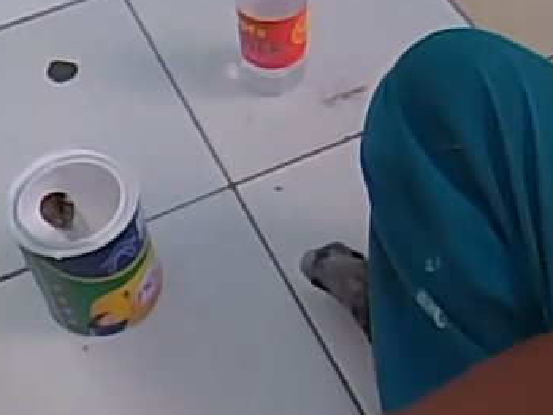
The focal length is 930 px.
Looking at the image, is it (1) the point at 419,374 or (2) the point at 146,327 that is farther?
(2) the point at 146,327

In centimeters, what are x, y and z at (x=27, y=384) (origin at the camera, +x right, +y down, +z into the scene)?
(-20.1, 14.3, 74.6)

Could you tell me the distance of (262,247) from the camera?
0.809 metres

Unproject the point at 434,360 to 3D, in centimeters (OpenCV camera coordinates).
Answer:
(10.0, 9.7, 59.4)

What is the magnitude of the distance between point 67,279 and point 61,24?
15.18 inches

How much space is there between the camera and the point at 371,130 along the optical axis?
642 millimetres

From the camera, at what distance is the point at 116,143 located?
2.951ft

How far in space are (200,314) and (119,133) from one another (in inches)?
8.80

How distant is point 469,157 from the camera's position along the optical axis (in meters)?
0.587

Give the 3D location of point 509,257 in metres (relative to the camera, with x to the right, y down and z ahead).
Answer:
(0.140, 0.030, 0.565)

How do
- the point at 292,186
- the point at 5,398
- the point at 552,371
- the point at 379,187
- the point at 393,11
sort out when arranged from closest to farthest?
the point at 552,371, the point at 379,187, the point at 5,398, the point at 292,186, the point at 393,11

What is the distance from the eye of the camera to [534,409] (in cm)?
43.0

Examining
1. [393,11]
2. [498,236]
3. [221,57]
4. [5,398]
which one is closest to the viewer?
[498,236]

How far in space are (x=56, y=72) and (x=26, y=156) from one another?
107 mm

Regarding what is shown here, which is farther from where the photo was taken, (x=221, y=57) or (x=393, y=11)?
(x=393, y=11)

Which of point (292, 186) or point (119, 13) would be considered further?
point (119, 13)

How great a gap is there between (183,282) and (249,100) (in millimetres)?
221

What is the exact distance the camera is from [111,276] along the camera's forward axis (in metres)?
0.707

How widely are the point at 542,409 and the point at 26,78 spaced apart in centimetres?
67.2

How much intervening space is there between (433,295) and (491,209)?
2.81 inches

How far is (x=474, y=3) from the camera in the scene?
105.1cm

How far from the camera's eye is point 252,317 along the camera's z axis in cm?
78.3

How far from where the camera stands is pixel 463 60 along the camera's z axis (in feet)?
2.001
